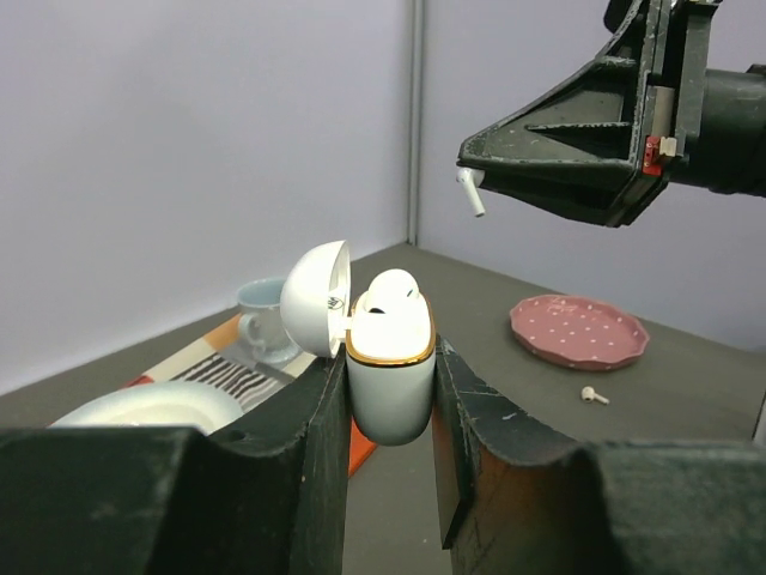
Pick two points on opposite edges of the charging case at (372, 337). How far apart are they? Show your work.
Actual span ≈ 5.1 cm
Edges: (308, 251), (430, 414)
Apparent span = √((430 − 308)² + (414 − 251)²) = 204 px
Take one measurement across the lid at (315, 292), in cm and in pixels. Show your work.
Actual span ≈ 2.9 cm
Edges: (310, 353), (320, 245)
Apparent span = √((320 − 310)² + (353 − 245)²) = 108 px
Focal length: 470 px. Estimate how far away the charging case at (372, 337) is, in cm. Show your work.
Depth = focal length × actual span ÷ apparent span = 470 × 5.1 ÷ 204 = 11.8 cm
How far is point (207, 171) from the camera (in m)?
0.725
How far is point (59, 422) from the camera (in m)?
0.477
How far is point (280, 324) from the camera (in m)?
0.613
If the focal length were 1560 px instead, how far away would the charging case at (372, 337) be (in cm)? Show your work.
Depth = focal length × actual span ÷ apparent span = 1560 × 5.1 ÷ 204 = 39.0 cm
